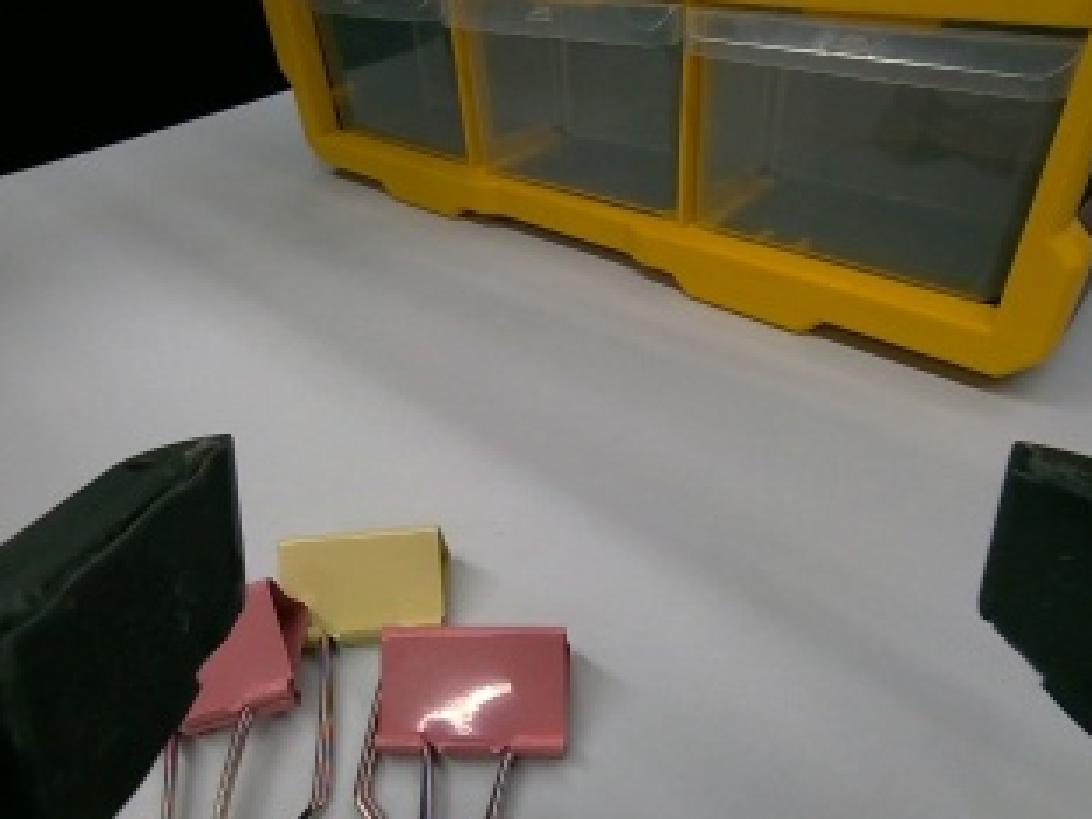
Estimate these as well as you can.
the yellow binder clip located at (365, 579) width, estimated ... 2.7 centimetres
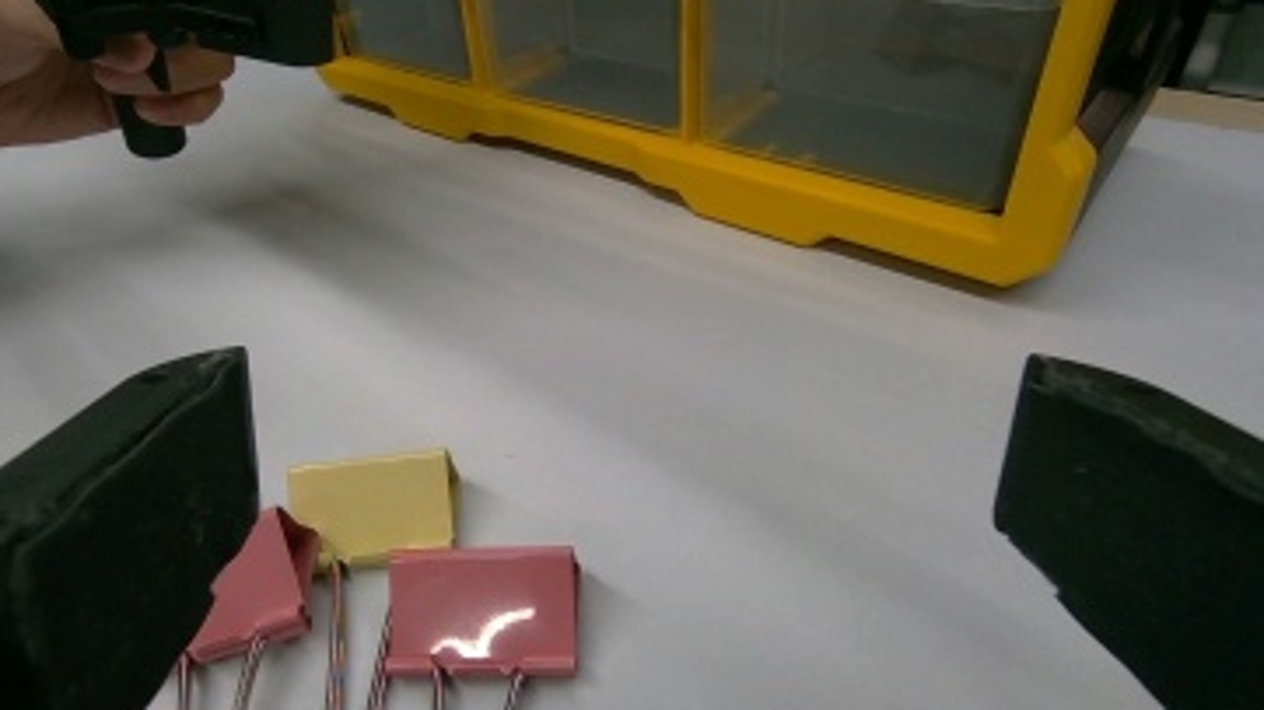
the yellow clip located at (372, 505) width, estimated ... 2.6 centimetres
